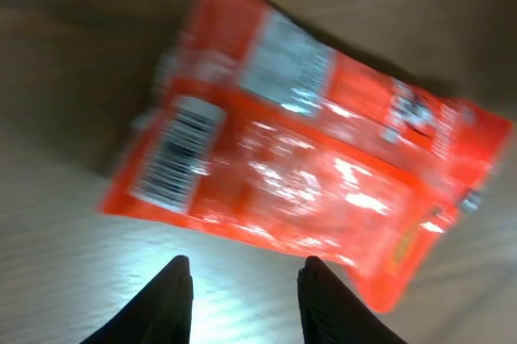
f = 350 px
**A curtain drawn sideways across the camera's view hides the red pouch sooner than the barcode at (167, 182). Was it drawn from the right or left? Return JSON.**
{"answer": "right"}

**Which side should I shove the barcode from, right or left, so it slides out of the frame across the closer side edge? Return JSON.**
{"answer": "right"}

